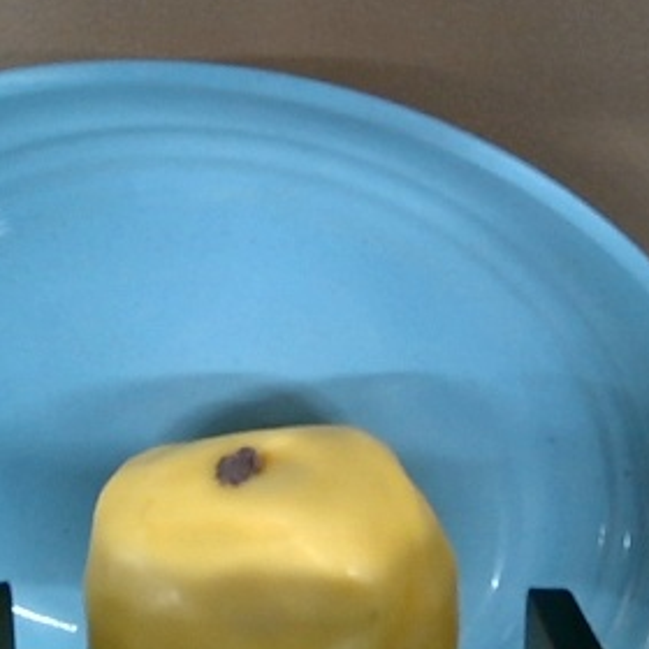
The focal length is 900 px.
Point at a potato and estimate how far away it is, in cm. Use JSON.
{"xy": [274, 629], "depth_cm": 12.1}
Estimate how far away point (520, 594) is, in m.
0.169
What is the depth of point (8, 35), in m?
0.133
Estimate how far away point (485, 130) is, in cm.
13.9
